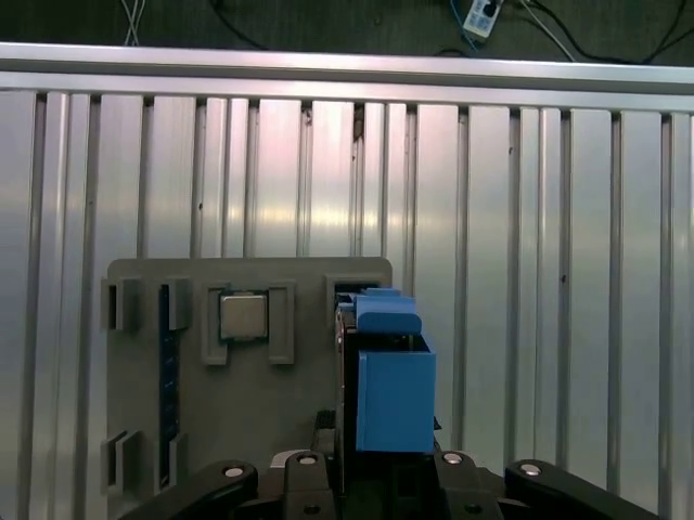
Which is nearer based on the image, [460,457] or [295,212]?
[460,457]

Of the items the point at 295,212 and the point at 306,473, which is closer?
the point at 306,473

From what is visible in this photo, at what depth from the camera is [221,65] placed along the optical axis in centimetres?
32.5

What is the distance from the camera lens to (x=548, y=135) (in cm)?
33.1

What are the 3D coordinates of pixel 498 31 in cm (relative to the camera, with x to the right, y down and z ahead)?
(43.1, -65.4, 119.5)

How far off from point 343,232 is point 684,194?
26.8 centimetres

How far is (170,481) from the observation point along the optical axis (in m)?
0.288

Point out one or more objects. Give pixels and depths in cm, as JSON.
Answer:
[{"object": "blue bracket", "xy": [393, 395], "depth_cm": 11.3}, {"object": "blue memory stick", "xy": [166, 368], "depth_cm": 29.3}, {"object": "small square silver chip", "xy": [244, 316], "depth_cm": 30.3}, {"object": "holder", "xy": [141, 434], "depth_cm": 30.7}]

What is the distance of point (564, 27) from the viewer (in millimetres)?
1205

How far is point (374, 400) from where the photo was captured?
0.372 feet

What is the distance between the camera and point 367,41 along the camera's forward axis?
1.177 m

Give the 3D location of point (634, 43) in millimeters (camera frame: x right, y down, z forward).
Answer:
(829, -632, 1214)

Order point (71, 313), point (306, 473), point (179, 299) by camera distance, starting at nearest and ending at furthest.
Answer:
point (306, 473) < point (179, 299) < point (71, 313)

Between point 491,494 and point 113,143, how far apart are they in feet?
1.115

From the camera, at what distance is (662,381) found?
0.328m

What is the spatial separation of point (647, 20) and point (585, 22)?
0.604 ft

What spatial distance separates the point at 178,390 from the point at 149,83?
23.0 cm

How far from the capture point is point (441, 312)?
324 mm
